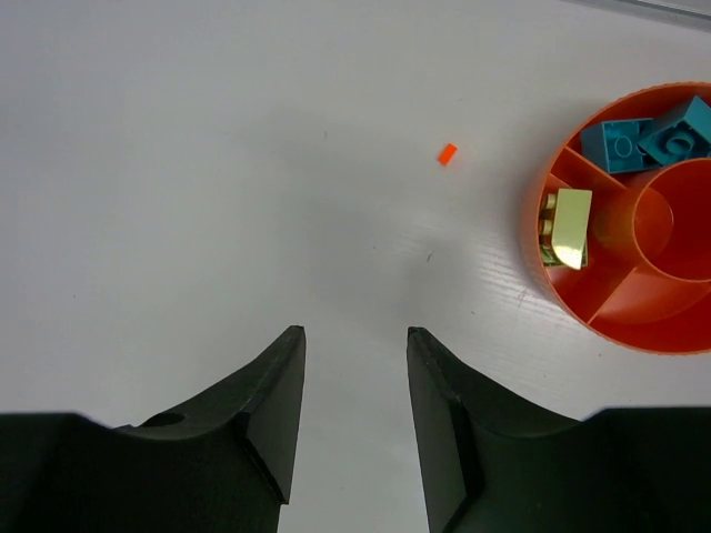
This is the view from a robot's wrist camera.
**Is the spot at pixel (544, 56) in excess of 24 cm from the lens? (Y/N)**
Y

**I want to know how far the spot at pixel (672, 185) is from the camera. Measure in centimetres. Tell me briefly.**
The spot at pixel (672, 185) sits 26.7 cm from the camera.

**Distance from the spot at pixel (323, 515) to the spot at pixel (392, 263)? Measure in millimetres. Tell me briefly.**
From the spot at pixel (392, 263) to the spot at pixel (323, 515) it is 239 mm.

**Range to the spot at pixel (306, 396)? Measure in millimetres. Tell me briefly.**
The range from the camera to the spot at pixel (306, 396) is 389 mm.

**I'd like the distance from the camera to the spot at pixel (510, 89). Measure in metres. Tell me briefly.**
The spot at pixel (510, 89) sits 0.334 m from the camera.

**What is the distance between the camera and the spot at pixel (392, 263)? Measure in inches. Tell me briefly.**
Looking through the camera, the spot at pixel (392, 263) is about 14.3 in away.

